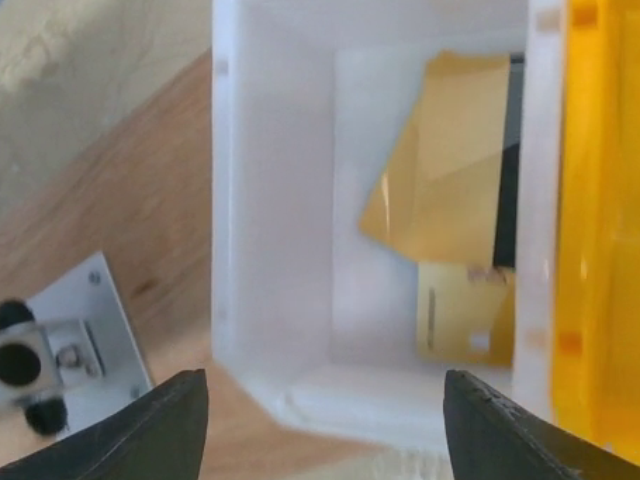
For this image, determine the depth of the point at (9, 123). No need to be exact. Write numbers in words.
forty-three centimetres
From the point at (118, 159), how far is the point at (13, 479)? No need to be exact. Write numbers in words.
thirty-two centimetres
Need depth of the point at (118, 159) from the camera. No need to be exact. Write numbers in words.
thirty-seven centimetres
From where this photo was taken, how far away is the point at (426, 435)? No need to be exact. Write numbers in words.
twenty-three centimetres
